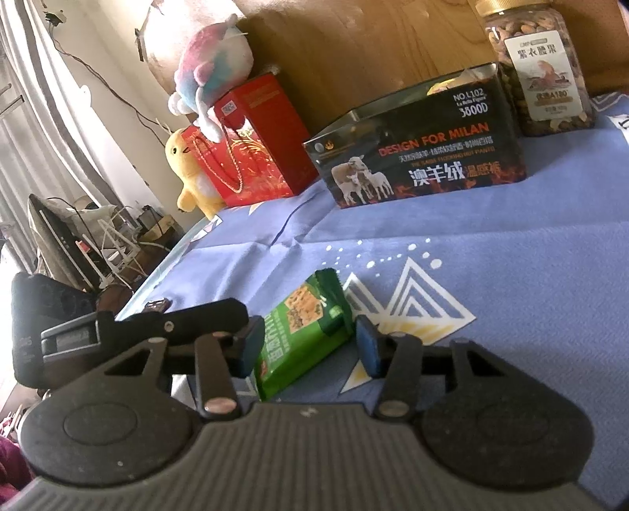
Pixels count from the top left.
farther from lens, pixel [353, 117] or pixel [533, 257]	pixel [353, 117]
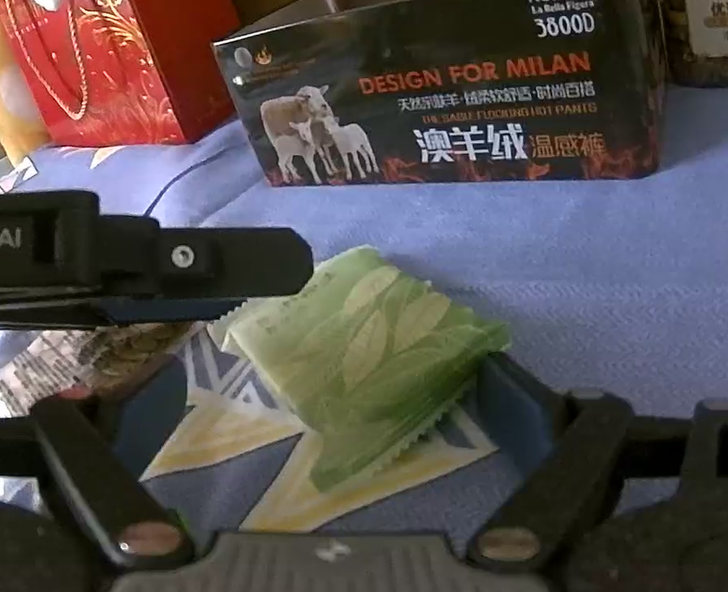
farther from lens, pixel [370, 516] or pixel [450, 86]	pixel [450, 86]
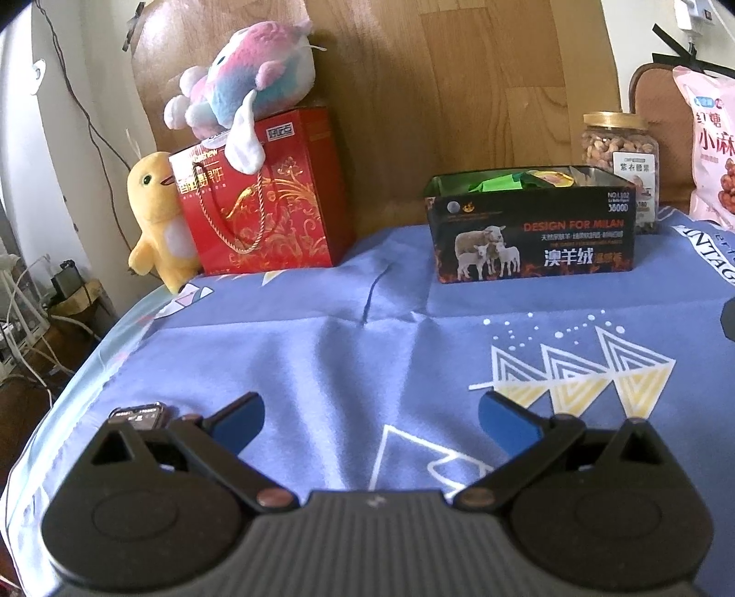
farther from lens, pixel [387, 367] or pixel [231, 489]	pixel [387, 367]
